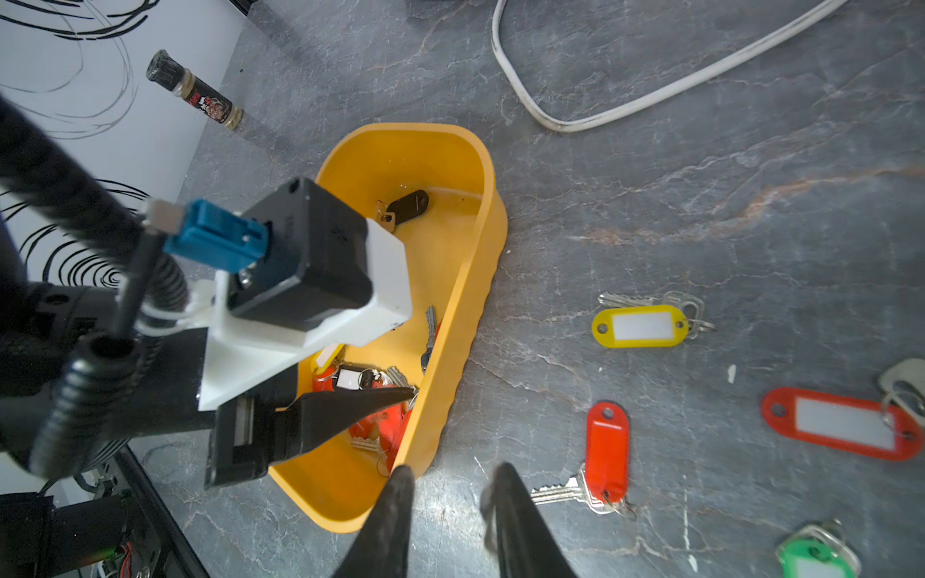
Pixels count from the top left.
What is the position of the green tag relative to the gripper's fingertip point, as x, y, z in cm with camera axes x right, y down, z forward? (15.1, 5.8, 4.3)
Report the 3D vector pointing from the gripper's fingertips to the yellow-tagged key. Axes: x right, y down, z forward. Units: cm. (11.5, -3.0, 8.9)
